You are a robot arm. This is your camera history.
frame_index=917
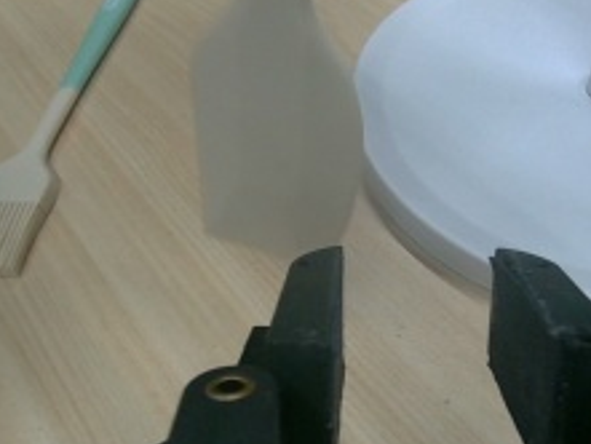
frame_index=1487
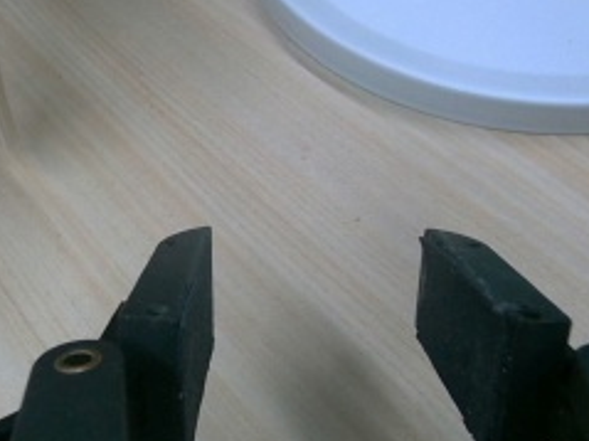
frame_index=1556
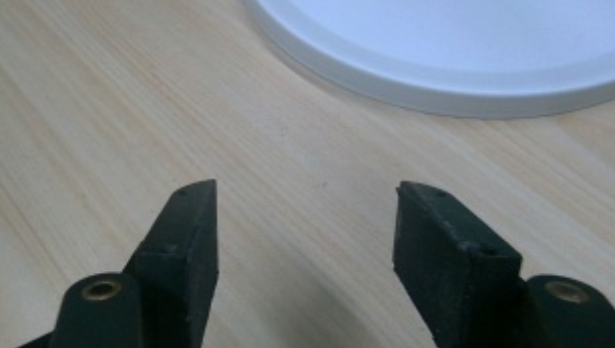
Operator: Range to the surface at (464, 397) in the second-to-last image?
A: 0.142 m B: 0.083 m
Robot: B: 0.083 m
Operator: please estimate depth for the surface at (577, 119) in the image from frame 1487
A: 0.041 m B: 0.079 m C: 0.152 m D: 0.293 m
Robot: C: 0.152 m
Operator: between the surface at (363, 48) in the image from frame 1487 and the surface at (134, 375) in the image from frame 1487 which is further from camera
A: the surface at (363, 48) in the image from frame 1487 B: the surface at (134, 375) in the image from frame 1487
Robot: A: the surface at (363, 48) in the image from frame 1487
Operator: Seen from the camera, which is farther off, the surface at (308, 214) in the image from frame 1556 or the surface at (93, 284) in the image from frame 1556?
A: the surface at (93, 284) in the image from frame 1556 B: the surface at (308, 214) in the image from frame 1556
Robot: B: the surface at (308, 214) in the image from frame 1556
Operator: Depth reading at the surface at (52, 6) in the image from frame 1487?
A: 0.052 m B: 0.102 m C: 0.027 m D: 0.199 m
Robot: D: 0.199 m
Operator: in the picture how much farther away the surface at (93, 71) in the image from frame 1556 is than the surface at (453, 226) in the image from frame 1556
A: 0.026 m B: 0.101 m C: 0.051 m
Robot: B: 0.101 m
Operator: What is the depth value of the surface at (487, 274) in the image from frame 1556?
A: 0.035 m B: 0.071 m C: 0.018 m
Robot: B: 0.071 m
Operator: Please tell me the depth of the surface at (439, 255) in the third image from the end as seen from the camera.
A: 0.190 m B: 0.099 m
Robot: A: 0.190 m
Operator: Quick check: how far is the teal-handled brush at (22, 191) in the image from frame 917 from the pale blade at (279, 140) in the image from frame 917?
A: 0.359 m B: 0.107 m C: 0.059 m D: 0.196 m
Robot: B: 0.107 m
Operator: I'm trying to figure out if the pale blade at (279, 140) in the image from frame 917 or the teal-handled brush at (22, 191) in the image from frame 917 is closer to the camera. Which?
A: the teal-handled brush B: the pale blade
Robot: B: the pale blade
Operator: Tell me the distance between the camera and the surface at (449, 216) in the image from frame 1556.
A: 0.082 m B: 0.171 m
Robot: A: 0.082 m
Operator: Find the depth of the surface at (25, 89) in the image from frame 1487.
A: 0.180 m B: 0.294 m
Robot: A: 0.180 m
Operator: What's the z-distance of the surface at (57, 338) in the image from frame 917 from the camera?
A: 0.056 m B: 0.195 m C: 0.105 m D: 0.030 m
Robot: B: 0.195 m
